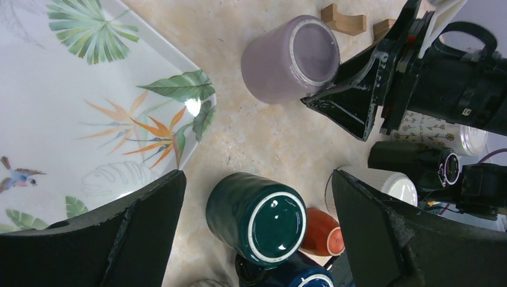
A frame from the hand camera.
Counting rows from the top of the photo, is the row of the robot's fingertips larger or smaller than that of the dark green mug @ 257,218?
smaller
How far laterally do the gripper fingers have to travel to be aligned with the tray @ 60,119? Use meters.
left by 0.176 m
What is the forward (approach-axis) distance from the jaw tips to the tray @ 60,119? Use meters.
0.081 m
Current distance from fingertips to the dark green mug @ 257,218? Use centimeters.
10.5 cm
